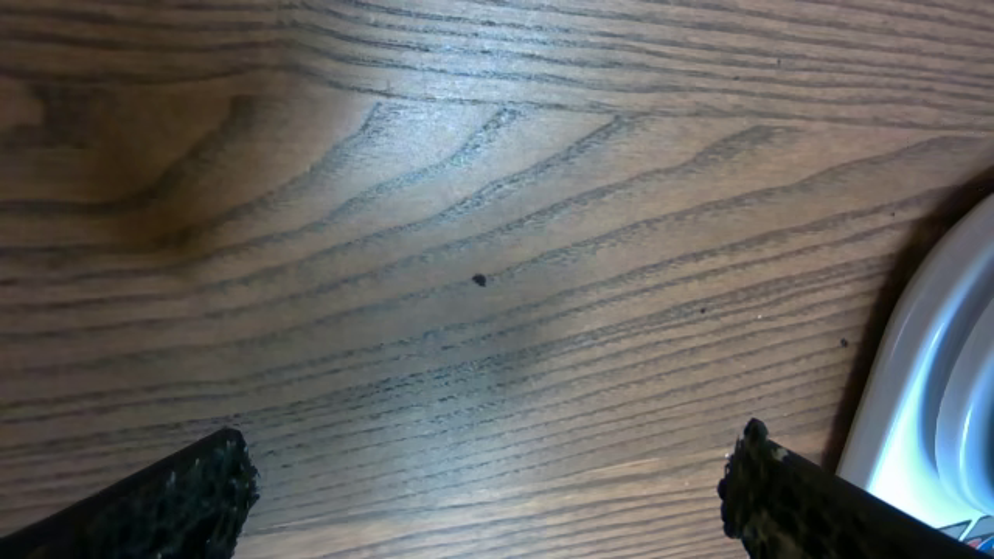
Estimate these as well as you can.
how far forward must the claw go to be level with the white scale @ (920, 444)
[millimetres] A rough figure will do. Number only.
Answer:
81
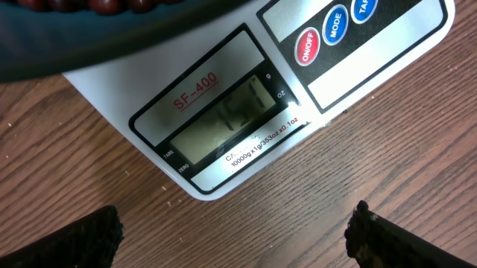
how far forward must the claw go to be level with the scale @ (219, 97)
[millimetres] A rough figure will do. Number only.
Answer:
35
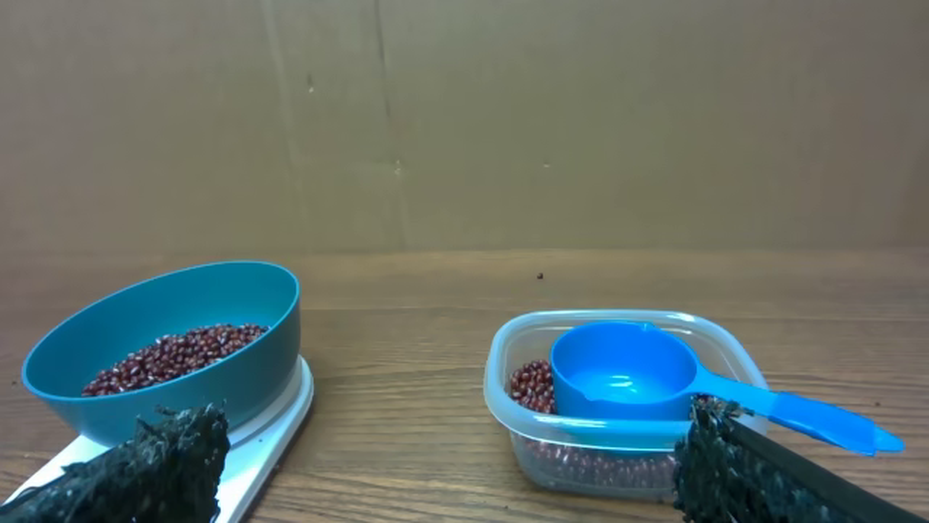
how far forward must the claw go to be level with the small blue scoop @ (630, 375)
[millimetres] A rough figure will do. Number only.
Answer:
185
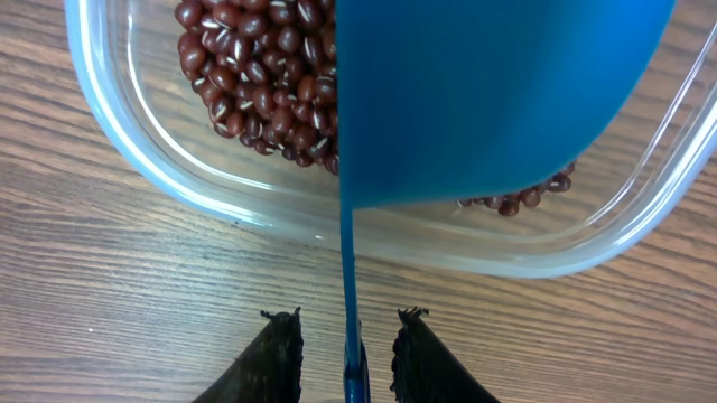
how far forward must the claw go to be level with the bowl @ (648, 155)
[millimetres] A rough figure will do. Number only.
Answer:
96
